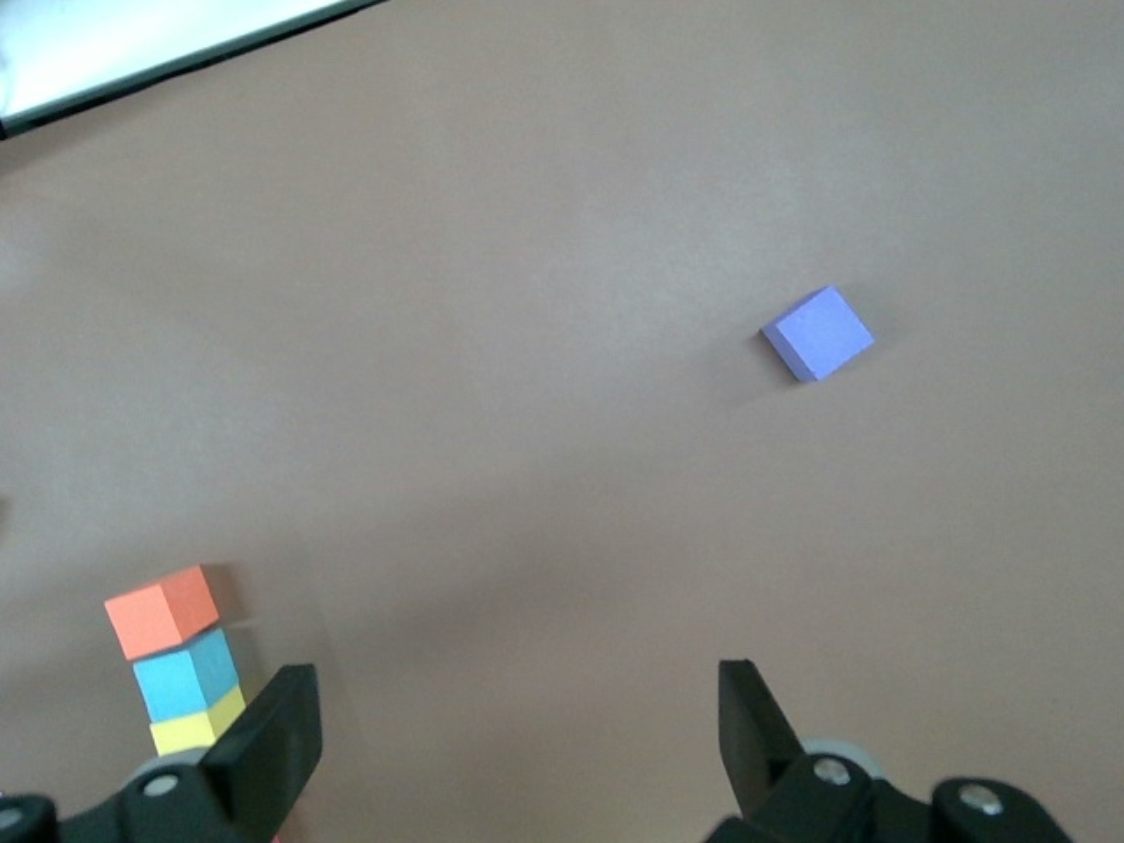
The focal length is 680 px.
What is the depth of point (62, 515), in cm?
69.5
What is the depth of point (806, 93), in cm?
61.5
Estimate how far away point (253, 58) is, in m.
0.64
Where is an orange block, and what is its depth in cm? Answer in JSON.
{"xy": [164, 612], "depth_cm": 63.0}
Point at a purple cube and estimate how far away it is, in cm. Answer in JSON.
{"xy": [821, 334], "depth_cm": 57.8}
